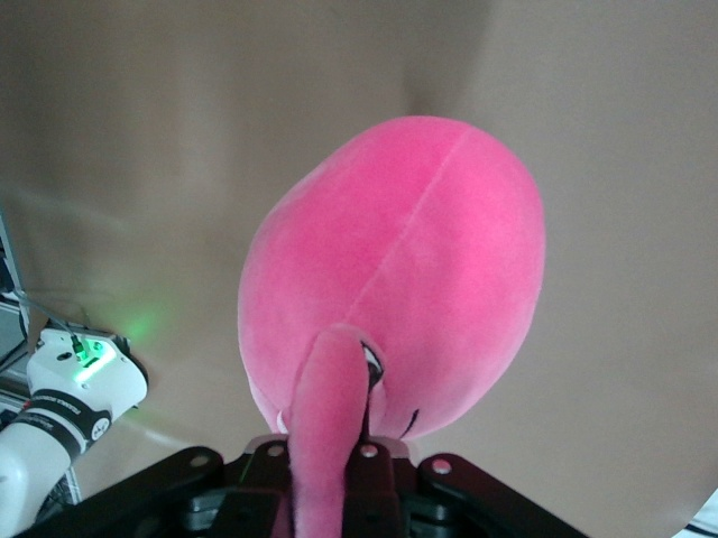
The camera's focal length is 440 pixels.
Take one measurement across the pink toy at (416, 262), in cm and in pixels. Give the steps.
Physical size ~ 17.1 cm
Edge pixels: (263, 414), (519, 162)
Size in the image = sqrt((519 - 263)**2 + (414 - 162)**2) = 359 px
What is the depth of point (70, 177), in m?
0.63
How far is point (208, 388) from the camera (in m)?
0.81
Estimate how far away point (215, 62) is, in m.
0.49
